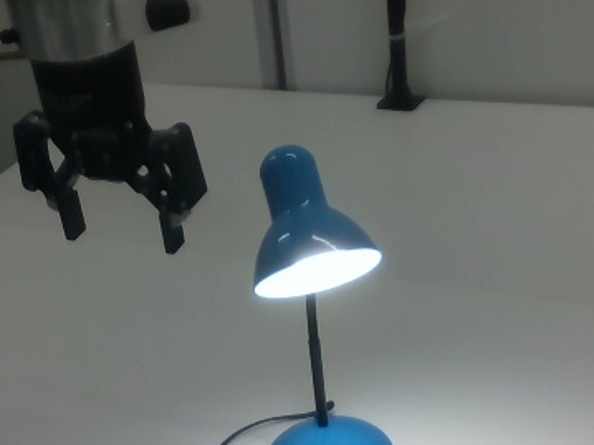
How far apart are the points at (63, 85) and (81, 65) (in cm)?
2.4
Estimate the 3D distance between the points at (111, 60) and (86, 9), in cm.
4.9
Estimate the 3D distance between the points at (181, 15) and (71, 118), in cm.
10.6
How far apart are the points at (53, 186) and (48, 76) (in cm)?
11.4
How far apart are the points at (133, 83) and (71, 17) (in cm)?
7.2
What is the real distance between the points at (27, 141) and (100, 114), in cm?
9.3
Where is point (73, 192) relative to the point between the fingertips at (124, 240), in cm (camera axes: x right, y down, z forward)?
-4.2, -3.9, 0.1
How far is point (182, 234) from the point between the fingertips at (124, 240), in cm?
5.9
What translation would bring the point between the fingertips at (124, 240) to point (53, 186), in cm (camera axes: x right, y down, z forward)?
-5.3, -4.2, -2.1
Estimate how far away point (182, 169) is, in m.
0.74
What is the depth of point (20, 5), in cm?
66.8
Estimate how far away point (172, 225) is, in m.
0.78
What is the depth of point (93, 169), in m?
0.77
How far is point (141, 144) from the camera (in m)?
0.74
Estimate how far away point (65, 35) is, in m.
0.67
